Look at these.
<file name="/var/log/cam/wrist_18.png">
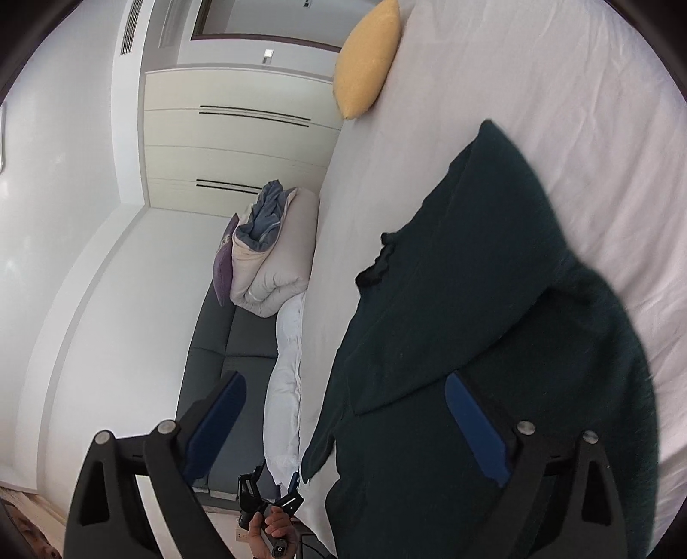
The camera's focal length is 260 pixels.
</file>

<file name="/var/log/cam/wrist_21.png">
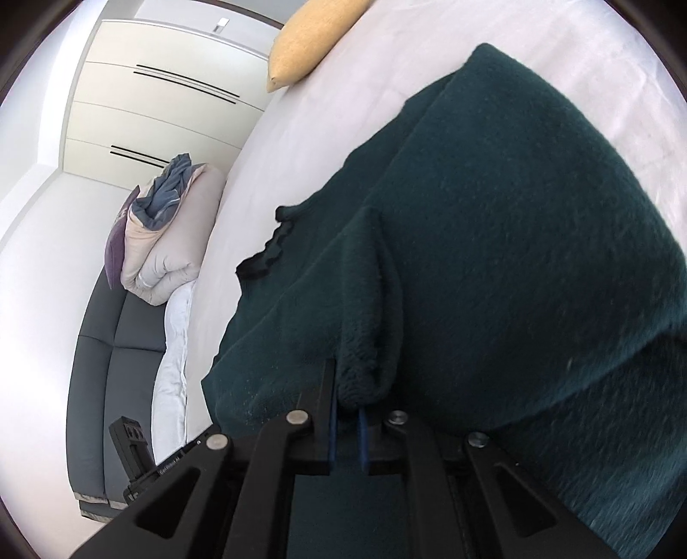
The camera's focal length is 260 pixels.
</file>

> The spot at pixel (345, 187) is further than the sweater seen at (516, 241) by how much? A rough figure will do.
Looks like 0.1 meters.
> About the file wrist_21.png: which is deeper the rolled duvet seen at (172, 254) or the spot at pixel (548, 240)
That's the rolled duvet seen at (172, 254).
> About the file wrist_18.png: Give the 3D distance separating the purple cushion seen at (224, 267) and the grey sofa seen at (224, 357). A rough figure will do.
Roughly 0.6 meters.
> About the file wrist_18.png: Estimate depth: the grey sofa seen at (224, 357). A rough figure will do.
About 1.6 meters from the camera.
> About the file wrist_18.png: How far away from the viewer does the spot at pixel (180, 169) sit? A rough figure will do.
Maybe 2.1 meters.
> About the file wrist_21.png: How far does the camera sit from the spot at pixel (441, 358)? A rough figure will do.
The depth is 0.1 meters.
